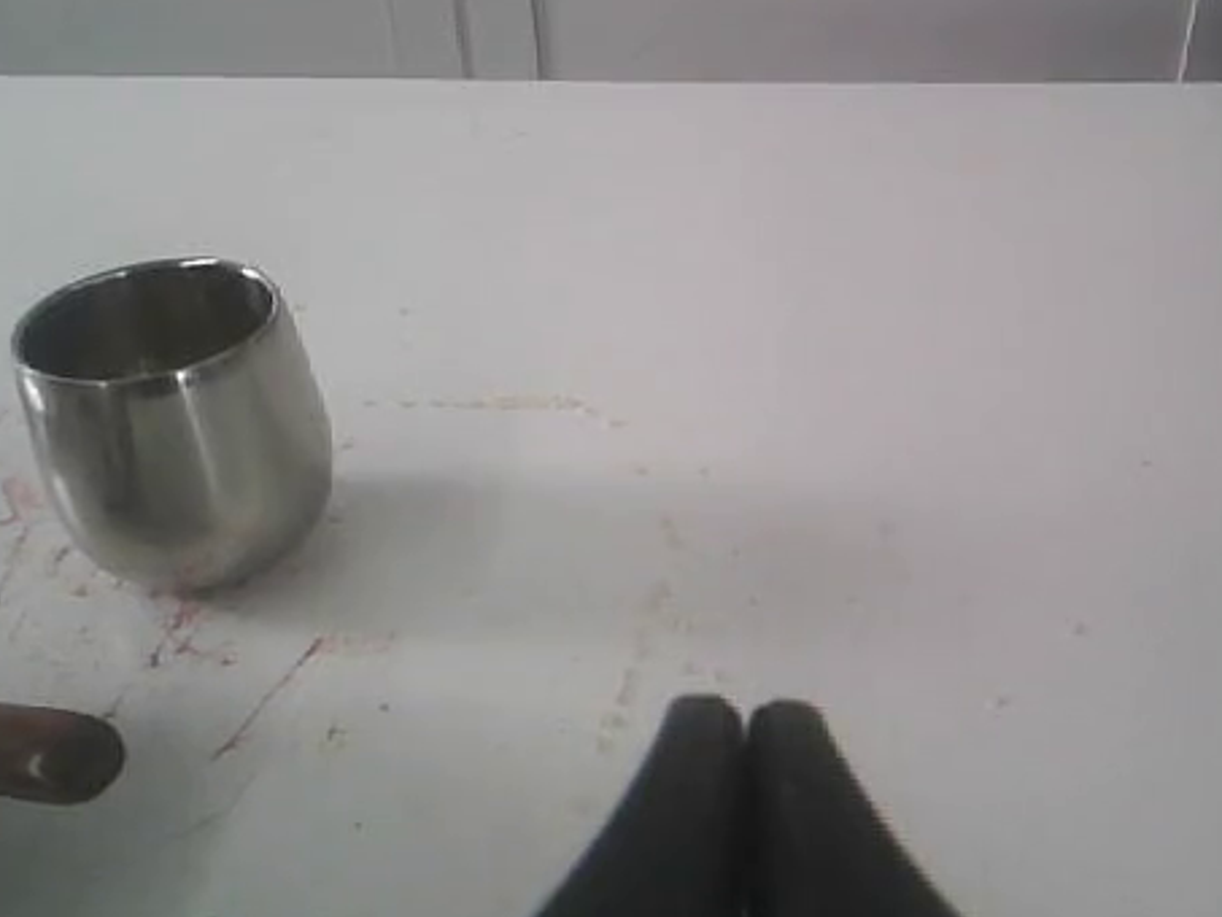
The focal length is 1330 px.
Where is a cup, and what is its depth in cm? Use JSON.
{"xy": [176, 416], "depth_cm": 34.6}
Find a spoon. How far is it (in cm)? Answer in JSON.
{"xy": [25, 753], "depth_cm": 22.9}
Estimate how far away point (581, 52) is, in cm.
116.3
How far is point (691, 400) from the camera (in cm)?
48.2
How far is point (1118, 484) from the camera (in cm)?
43.8
